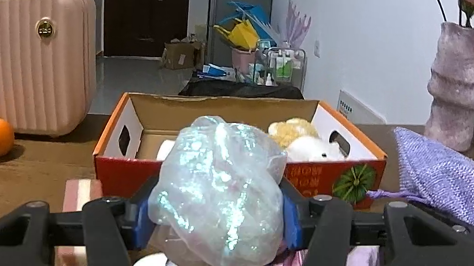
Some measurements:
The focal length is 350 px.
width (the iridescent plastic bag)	44 millimeters
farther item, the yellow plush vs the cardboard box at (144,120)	the cardboard box
